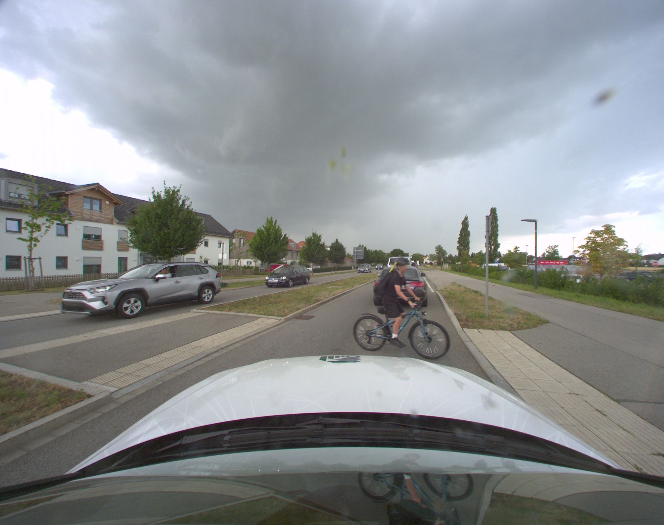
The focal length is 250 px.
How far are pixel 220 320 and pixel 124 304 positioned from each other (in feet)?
9.67

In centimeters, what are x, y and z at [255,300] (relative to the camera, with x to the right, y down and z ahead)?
(-323, 154, 986)

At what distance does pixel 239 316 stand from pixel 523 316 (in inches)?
303

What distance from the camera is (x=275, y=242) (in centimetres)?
2740

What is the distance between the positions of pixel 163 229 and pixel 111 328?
1140 cm

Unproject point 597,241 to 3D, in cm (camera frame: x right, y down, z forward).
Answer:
(1811, -132, 1729)

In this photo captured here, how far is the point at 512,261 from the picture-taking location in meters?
30.9

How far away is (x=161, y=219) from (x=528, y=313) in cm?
1914

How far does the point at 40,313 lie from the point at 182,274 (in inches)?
161

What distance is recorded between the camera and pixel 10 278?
63.4 feet

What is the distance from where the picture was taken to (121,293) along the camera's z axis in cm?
699

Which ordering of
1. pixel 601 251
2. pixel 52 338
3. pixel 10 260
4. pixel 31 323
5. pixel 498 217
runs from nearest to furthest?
pixel 52 338, pixel 31 323, pixel 601 251, pixel 10 260, pixel 498 217

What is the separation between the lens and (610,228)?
16.6 m

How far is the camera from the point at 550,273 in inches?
766

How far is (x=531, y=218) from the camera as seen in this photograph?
553 inches

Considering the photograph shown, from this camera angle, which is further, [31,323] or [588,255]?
[588,255]

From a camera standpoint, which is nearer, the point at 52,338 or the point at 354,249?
the point at 52,338

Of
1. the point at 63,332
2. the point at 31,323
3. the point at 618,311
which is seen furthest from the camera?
the point at 618,311

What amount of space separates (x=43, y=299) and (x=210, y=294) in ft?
31.3

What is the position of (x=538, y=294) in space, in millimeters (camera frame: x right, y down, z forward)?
(10068, 1631, 12391)

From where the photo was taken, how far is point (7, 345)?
4.74 m

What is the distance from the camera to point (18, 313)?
822 centimetres
